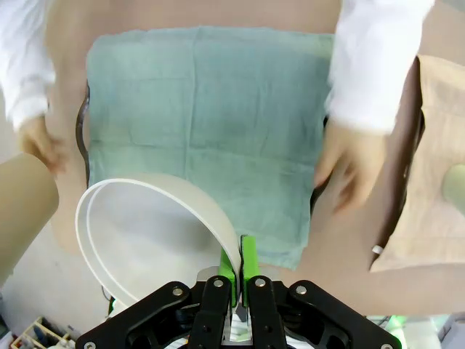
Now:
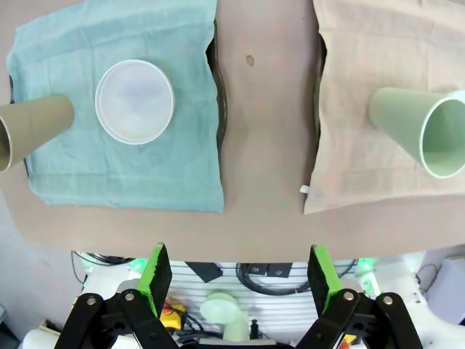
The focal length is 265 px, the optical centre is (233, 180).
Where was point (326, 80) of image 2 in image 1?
[418, 153]
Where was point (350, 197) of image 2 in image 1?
[413, 260]
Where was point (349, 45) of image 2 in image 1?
[439, 123]
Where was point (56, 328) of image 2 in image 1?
[50, 327]
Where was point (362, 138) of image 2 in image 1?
[433, 208]
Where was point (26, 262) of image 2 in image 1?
[36, 258]
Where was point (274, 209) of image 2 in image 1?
[344, 264]
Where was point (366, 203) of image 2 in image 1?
[422, 267]
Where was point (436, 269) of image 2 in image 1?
[445, 330]
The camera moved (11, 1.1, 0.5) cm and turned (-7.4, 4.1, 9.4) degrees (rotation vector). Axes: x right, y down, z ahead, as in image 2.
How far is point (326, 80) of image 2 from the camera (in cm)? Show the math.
In image 1: (418, 153)
Lens distortion: too large to triangulate
Depth by eye ≈ 32.5 cm
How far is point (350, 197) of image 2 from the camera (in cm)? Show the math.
In image 1: (413, 260)
Lens distortion: too large to triangulate
Depth by eye ≈ 39.3 cm
